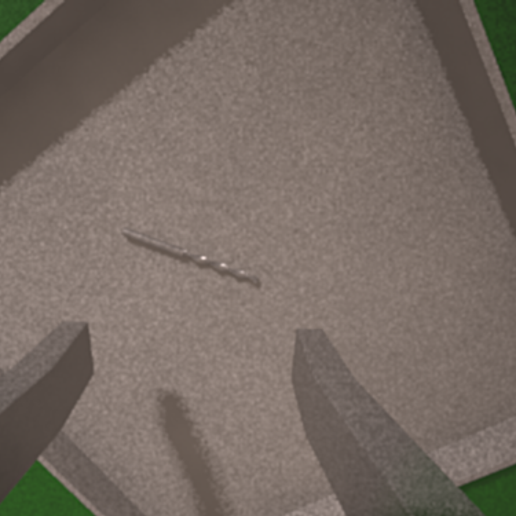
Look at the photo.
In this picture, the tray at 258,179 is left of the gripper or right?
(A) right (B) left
A
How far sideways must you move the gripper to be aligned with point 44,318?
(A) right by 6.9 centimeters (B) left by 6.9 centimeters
B
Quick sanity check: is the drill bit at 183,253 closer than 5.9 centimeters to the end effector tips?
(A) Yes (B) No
A
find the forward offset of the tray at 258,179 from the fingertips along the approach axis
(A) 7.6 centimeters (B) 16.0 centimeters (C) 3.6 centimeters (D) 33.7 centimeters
C
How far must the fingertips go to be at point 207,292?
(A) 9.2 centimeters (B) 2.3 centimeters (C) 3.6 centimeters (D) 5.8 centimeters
C
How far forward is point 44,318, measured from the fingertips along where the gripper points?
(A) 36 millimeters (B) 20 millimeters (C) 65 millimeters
A
